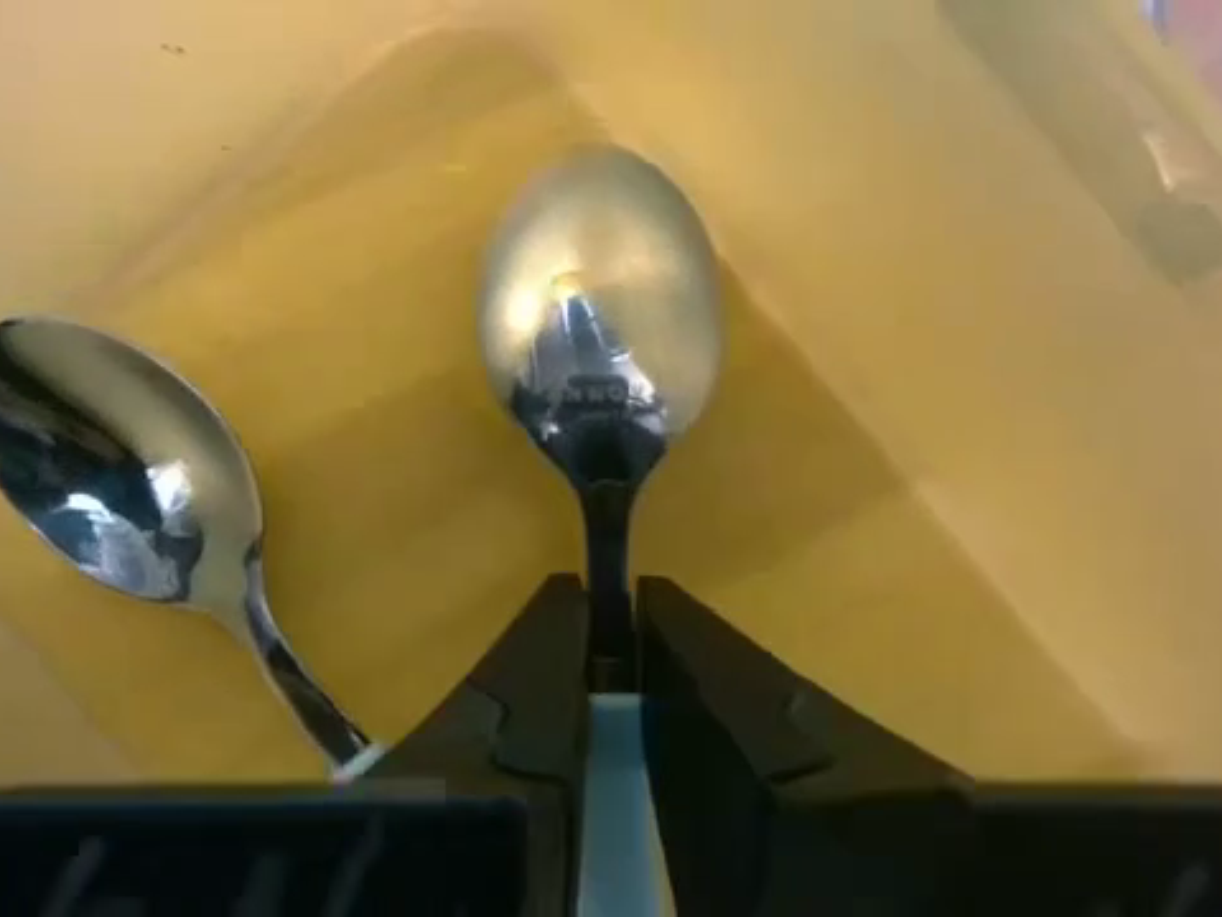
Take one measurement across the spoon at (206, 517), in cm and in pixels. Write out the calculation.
Actual size ≈ 2.2 cm
Edges: (130, 595), (250, 474)
Apparent size = sqrt((250 - 130)^2 + (595 - 474)^2) = 170 px
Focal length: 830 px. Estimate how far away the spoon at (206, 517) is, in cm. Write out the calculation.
Distance = focal length * actual size / apparent size = 830 * 2.2 / 170 = 10.7 cm
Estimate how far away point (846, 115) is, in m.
0.106
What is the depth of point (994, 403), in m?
0.108
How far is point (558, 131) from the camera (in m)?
0.109
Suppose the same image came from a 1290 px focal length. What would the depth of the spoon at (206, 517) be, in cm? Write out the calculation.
Distance = focal length * actual size / apparent size = 1290 * 2.2 / 170 = 16.7 cm
